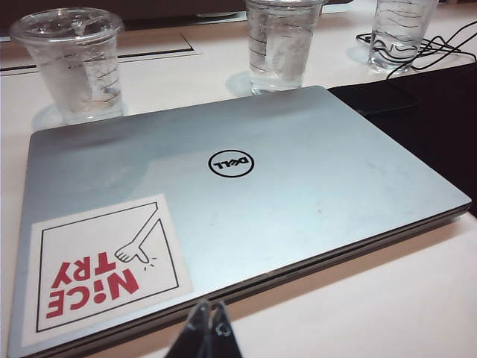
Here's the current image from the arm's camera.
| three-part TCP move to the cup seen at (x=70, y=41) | 13.8cm to the left, 4.3cm up and 23.8cm forward |
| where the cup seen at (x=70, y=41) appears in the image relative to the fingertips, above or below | above |
